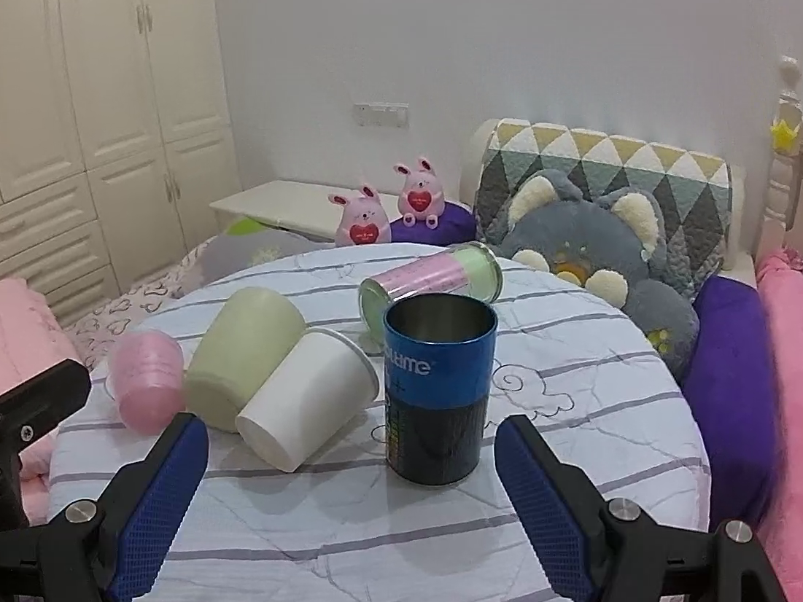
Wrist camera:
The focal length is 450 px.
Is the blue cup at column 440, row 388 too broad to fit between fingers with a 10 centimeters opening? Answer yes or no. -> no
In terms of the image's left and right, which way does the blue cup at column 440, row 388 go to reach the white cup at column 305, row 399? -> left
